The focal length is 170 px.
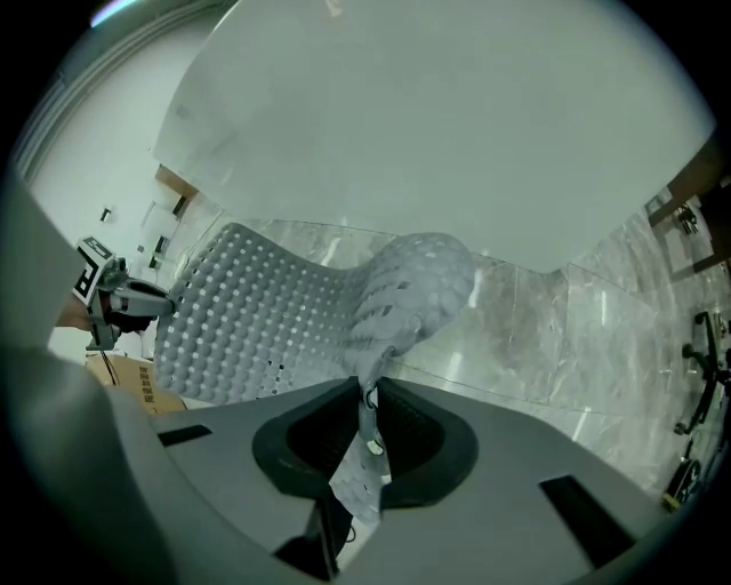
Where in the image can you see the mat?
(263, 315)

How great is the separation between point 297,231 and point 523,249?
71.7 centimetres

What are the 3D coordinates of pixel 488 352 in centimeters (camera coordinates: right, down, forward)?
(28.1, 13.9, 35.0)

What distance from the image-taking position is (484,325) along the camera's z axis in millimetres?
367

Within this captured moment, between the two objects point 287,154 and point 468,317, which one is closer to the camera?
point 287,154

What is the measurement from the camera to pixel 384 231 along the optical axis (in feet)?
1.619

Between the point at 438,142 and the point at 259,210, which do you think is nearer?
the point at 438,142

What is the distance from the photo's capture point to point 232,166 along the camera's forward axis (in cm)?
34.3

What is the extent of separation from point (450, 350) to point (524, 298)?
0.769 ft

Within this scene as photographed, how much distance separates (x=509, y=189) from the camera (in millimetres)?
199

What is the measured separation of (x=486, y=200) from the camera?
244 millimetres

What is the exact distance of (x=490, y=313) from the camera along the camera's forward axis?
36.9cm

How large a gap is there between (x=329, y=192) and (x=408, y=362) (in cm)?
46.6

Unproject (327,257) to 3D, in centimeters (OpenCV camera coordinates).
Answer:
(-13.8, -11.8, 54.5)

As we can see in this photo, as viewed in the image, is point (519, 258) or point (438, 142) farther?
point (519, 258)

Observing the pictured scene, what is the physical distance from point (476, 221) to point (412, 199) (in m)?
0.138

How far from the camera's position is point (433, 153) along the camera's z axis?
8.02 inches

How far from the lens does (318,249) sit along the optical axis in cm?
56.5
